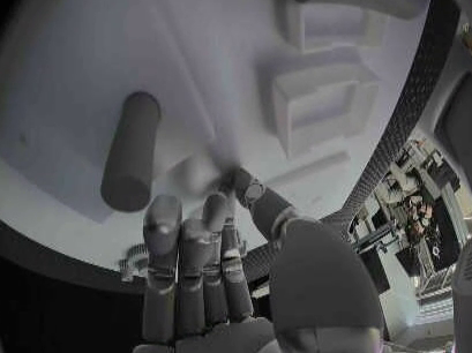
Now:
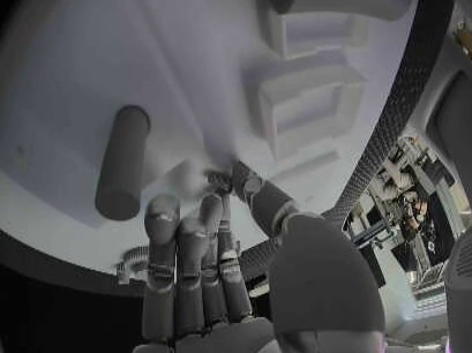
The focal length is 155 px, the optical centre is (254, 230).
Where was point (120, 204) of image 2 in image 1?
[129, 192]
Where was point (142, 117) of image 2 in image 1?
[153, 104]
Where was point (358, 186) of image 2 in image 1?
[366, 187]
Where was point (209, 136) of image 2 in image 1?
[220, 130]
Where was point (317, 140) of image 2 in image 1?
[330, 138]
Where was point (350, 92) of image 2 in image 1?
[363, 91]
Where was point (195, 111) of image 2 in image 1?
[207, 103]
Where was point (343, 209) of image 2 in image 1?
[350, 210]
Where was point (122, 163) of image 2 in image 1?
[131, 149]
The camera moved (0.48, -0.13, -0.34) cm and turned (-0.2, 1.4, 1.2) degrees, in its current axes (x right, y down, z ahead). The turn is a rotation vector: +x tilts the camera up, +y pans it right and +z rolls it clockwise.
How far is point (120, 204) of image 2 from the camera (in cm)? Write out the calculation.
Same point in image 1: (129, 192)
Lens distortion: too large to triangulate
Depth ≈ 4.0 cm
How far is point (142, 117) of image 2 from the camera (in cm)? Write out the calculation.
Same point in image 1: (153, 104)
Lens distortion: too large to triangulate
Depth ≈ 4.9 cm
